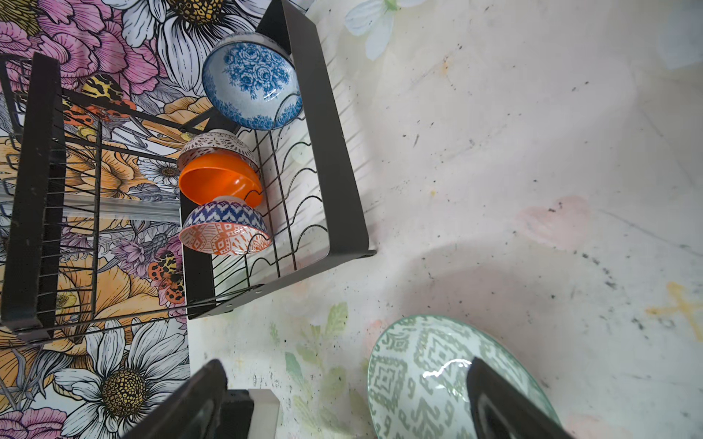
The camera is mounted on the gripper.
### Give me the depth of the surface at (420,23).
a) 96 centimeters
b) 23 centimeters
c) 47 centimeters
b

### Say the depth of the surface at (287,421).
a) 78 centimeters
b) 35 centimeters
b

### the depth at the surface at (580,120)?
a) 4 centimeters
b) 29 centimeters
c) 15 centimeters
d) 8 centimeters
c

### Okay, the surface at (305,288) versus the surface at (539,68): which one's closer to the camera?
a) the surface at (539,68)
b) the surface at (305,288)
a

### Give me the range from the camera to the surface at (580,307).
a) 15 centimeters
b) 22 centimeters
c) 10 centimeters
a

### Tell me how far into the scene the surface at (512,31) sits, measured from the camera.
a) 18 centimeters
b) 10 centimeters
a

### Kindly provide the distance between the surface at (287,421) and the surface at (305,288).
a) 18 centimeters
b) 6 centimeters
c) 34 centimeters
d) 10 centimeters
a

